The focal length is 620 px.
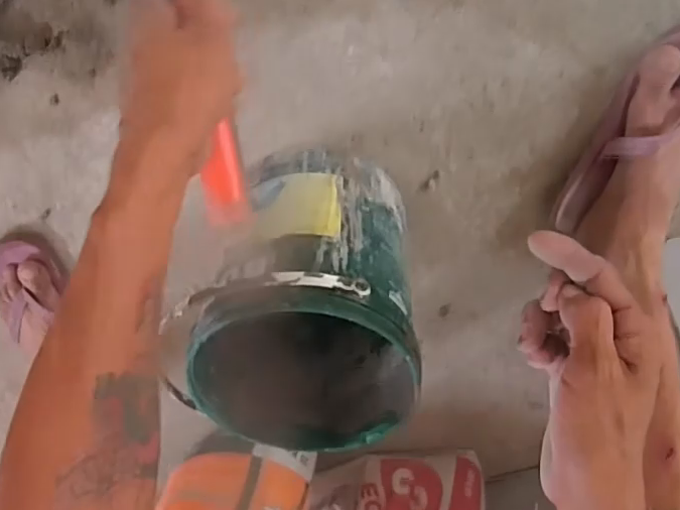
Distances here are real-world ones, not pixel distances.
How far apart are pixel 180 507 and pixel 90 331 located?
1.891 feet

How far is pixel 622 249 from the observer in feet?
1.617

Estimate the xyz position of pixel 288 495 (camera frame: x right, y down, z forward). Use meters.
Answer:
(-0.060, 0.294, 0.722)

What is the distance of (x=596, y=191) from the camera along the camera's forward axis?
0.531m

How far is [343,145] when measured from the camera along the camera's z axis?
538 mm

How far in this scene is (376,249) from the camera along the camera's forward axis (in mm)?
456

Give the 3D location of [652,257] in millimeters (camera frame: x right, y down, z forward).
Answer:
(268, -5, 483)

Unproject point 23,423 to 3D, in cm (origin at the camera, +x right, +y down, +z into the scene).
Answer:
(-13.4, 7.0, 23.4)

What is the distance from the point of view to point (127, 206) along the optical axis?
276 mm

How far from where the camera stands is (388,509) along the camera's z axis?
0.819m

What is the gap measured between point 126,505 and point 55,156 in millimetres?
412

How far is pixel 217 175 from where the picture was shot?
0.356 m

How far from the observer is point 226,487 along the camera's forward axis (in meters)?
0.745

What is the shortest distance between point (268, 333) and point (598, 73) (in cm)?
37.4

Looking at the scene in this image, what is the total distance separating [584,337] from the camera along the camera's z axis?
0.887 feet
